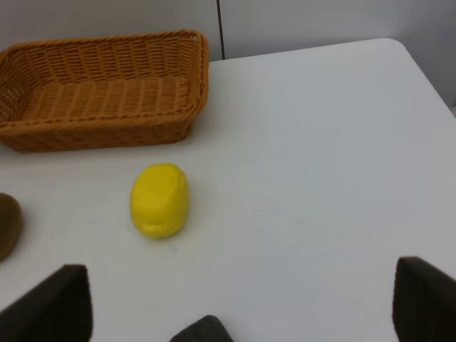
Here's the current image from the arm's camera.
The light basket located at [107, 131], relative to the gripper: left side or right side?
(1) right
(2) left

2

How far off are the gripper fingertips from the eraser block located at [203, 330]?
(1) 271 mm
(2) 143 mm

1

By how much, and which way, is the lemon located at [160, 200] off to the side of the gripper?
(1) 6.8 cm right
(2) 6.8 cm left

2

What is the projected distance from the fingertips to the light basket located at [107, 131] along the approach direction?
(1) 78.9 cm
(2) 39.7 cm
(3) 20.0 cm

2

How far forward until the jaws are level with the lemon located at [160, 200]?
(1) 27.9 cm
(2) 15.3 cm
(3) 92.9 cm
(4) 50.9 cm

1

